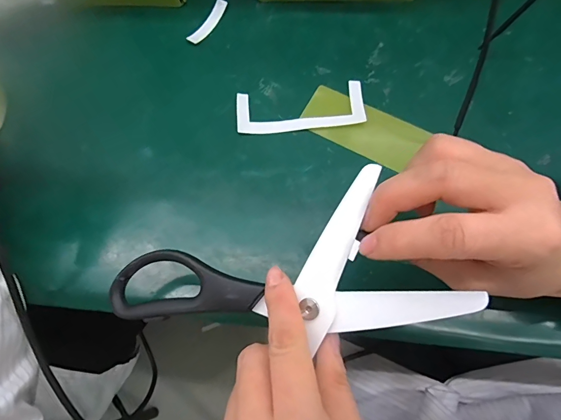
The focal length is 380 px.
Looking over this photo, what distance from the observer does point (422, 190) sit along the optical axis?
0.16m

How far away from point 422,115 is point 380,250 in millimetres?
165

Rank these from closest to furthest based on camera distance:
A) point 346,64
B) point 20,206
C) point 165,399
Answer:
point 20,206 < point 346,64 < point 165,399

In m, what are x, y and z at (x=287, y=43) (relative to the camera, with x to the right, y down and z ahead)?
(0.006, -0.140, 0.311)

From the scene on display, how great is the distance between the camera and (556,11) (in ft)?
1.02

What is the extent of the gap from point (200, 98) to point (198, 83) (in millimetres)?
15

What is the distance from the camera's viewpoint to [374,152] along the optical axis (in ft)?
0.92

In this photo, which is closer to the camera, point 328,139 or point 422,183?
point 422,183

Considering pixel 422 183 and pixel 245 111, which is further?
pixel 245 111

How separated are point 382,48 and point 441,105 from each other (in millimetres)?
67

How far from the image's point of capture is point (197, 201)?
0.907 feet

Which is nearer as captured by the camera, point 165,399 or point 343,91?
point 343,91

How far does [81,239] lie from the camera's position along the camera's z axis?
0.27 meters

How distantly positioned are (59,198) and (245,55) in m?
0.18

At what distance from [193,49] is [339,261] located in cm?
22.8

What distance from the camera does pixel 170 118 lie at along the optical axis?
11.41 inches

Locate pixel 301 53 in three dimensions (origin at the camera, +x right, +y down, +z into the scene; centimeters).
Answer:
(1.7, -13.0, 30.7)

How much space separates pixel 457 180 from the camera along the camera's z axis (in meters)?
0.16

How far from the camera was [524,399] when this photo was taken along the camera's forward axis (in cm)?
32.1

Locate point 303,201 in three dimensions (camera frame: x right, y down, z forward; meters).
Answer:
(0.016, -0.006, 0.277)

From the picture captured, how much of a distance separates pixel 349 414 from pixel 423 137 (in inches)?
7.62

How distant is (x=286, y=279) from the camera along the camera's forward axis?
0.609ft

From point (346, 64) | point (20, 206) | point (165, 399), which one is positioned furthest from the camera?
point (165, 399)
